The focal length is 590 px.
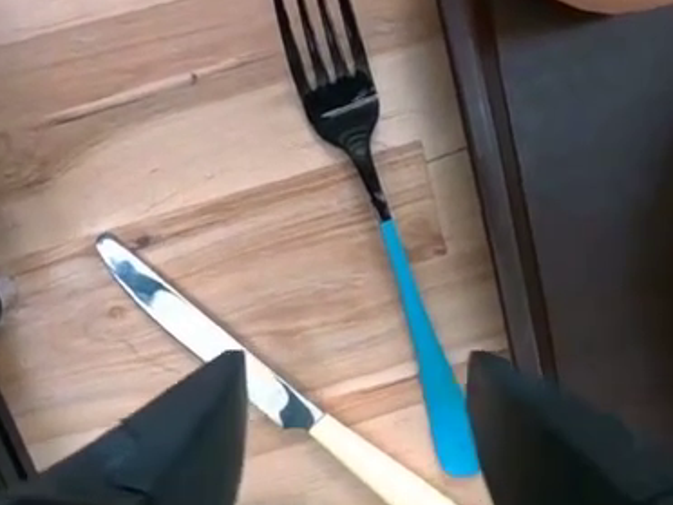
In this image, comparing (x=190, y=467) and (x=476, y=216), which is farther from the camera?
(x=476, y=216)

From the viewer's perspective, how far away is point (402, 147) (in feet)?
0.699

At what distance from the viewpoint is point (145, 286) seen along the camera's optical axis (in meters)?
0.213

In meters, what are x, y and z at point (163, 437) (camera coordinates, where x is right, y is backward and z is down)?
(-0.021, -0.070, 0.023)

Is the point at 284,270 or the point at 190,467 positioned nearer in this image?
the point at 190,467

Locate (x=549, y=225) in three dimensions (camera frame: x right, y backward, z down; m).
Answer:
(0.079, -0.221, -0.010)

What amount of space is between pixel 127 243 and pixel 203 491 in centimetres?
15.1

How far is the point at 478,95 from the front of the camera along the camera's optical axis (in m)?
0.191

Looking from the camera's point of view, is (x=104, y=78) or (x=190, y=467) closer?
(x=190, y=467)

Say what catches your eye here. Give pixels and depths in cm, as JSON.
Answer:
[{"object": "blue-handled fork", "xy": [382, 221], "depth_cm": 21.1}, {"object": "cream-handled knife", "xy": [270, 400], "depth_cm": 22.5}]

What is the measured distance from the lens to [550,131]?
0.213 m

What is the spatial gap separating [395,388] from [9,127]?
17.1 cm

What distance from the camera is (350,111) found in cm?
20.6

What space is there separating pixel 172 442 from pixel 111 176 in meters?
0.159

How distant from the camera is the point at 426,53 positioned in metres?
0.207

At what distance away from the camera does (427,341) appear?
0.740ft

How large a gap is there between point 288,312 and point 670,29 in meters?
0.166

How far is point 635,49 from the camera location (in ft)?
0.688
